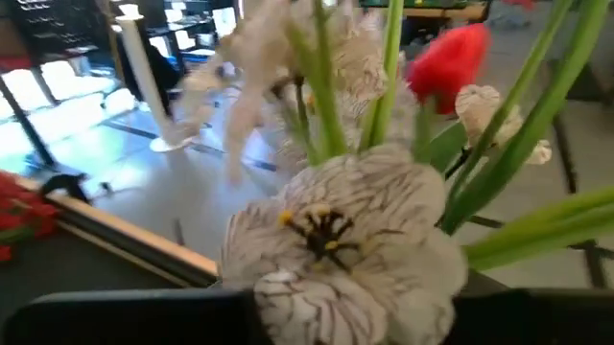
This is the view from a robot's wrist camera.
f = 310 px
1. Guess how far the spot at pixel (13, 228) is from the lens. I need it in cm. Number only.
47
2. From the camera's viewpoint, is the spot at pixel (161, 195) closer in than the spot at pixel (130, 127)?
Yes
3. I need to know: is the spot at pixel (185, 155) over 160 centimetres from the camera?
Yes
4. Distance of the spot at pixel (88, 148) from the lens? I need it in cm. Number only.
255
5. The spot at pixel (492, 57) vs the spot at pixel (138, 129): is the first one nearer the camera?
No
